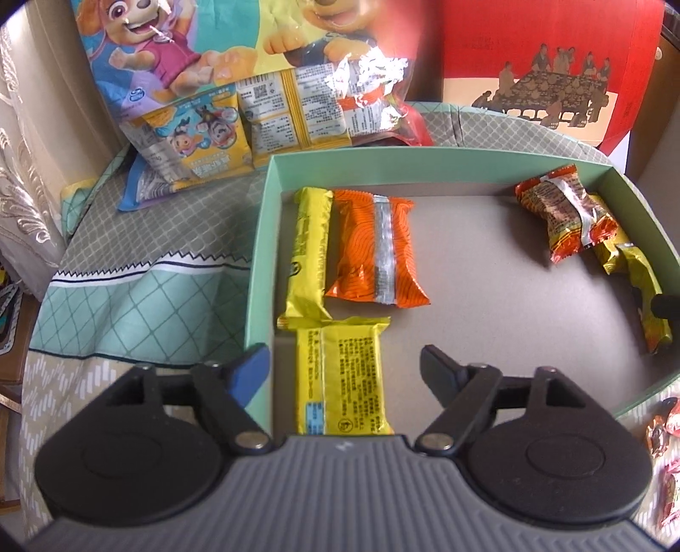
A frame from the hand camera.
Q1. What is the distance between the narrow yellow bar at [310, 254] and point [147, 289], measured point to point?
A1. 14.0 cm

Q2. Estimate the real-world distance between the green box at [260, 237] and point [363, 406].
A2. 12.2 cm

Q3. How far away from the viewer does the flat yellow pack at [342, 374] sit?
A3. 17.8 cm

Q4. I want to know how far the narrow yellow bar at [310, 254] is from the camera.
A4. 22.8 cm

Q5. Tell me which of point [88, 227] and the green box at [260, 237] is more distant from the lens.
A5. point [88, 227]

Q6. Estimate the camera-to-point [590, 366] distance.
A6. 18.7 cm

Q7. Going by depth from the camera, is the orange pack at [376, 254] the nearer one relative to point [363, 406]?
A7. no

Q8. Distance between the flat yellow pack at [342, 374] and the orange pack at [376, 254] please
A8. 8.8 cm

